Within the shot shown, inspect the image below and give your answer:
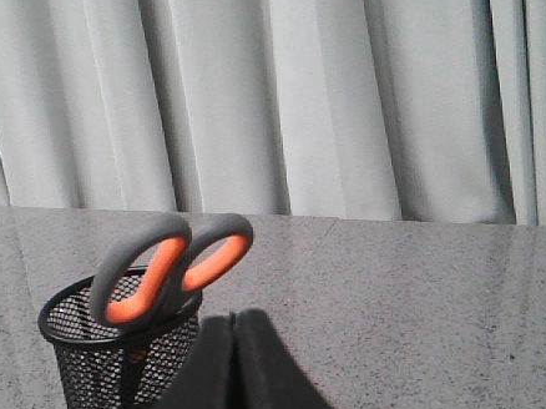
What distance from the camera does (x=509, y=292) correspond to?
0.510 metres

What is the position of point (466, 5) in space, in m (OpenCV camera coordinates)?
(0.191, -0.197, 0.616)

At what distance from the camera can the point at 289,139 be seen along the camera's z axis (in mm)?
705

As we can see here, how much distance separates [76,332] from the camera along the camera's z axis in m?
0.358

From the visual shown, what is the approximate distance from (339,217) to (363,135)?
0.100 meters

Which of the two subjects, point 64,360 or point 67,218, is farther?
point 67,218

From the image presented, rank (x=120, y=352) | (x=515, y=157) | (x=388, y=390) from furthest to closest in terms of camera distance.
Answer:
(x=515, y=157) → (x=388, y=390) → (x=120, y=352)

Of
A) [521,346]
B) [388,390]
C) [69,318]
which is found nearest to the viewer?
[69,318]

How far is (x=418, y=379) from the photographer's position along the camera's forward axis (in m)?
0.408

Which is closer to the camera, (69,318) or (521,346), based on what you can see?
(69,318)

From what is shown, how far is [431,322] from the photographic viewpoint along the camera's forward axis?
47.5 centimetres

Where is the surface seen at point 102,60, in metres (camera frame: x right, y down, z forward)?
(-0.207, -0.175, 0.730)

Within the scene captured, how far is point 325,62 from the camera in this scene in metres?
0.645

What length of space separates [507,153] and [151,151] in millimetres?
413

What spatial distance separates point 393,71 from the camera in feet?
2.210

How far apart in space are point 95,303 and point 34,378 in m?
0.218

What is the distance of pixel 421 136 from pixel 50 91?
48.6 centimetres

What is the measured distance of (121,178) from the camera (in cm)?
78.7

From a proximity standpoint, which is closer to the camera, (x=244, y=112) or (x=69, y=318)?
(x=69, y=318)

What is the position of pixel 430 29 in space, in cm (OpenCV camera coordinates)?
(16.2, -18.1, 64.0)

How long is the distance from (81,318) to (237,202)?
402mm

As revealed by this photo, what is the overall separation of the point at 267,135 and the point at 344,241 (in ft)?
0.566

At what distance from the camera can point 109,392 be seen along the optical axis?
306 millimetres
